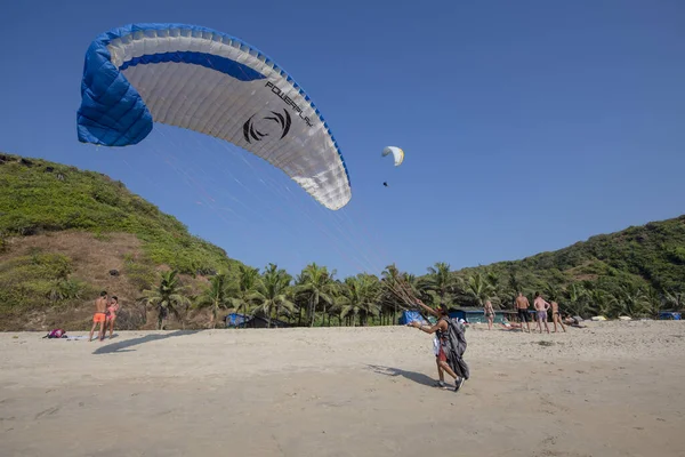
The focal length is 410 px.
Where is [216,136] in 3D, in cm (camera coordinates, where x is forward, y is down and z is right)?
(1080, -239, -329)

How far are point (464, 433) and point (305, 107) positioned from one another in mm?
7992

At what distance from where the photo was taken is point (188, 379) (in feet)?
24.0

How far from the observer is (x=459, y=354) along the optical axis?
23.6 feet

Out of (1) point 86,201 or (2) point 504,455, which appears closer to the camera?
(2) point 504,455

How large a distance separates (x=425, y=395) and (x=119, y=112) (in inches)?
291

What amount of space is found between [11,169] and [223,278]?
123 ft

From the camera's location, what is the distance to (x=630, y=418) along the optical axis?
16.9ft

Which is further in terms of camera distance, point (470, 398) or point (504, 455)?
point (470, 398)

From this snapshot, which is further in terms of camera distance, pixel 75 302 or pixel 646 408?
pixel 75 302

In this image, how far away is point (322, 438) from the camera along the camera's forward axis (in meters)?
4.47

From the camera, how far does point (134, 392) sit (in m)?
6.32

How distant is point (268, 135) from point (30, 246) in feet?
121

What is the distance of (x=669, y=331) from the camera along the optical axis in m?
18.0

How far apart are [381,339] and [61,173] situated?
178 ft

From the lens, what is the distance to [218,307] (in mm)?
31875

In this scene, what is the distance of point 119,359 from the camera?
9664 mm

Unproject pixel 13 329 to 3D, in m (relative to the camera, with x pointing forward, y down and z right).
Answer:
(26.86, 6.55, -21.35)

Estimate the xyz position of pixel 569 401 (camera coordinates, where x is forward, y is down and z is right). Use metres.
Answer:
(6.07, 2.53, 3.32)

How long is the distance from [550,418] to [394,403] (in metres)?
2.02

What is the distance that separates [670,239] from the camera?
224ft

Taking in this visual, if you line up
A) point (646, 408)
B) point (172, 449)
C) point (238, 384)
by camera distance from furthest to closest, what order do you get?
1. point (238, 384)
2. point (646, 408)
3. point (172, 449)

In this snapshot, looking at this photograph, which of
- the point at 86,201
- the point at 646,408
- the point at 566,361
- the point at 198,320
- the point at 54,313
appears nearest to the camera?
the point at 646,408
